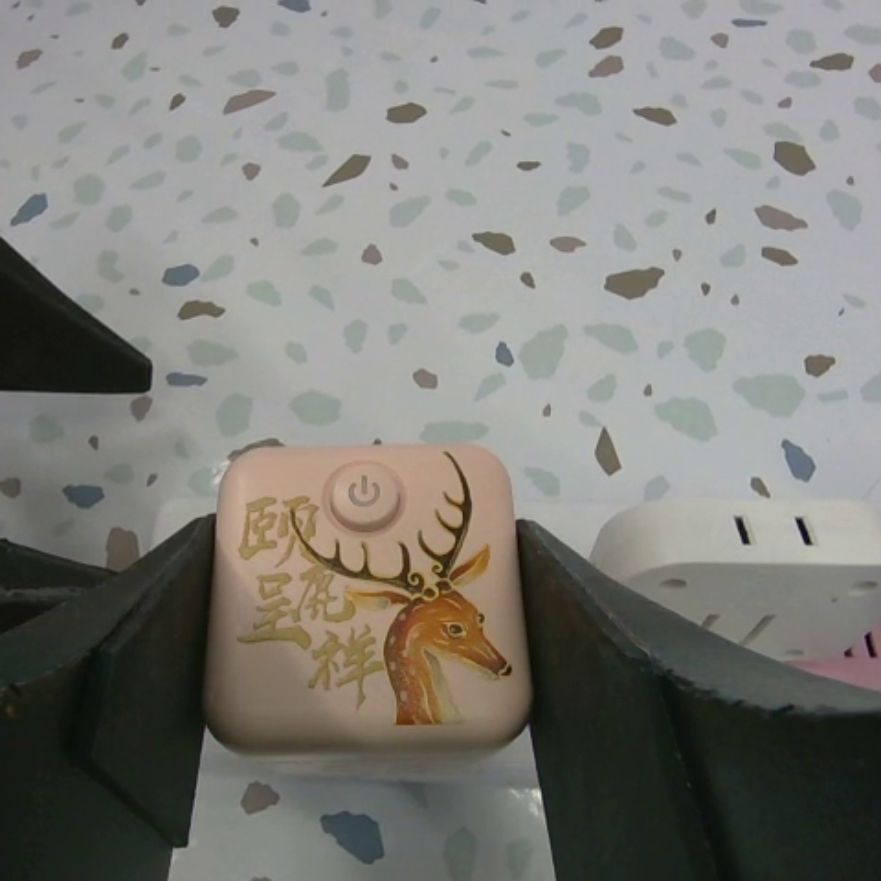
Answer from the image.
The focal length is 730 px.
If you scanned the image starting at its right edge, which would you reach last, the pink deer-printed plug near (x=369, y=634) or the white adapter near (x=790, y=579)?
Answer: The pink deer-printed plug.
Measuring how far the pink deer-printed plug near (x=369, y=634) is from the white adapter near (x=790, y=579), with the tape's end hooked on the white adapter near (x=790, y=579), which way does the tape run across the photo: left or right?
Answer: Left.
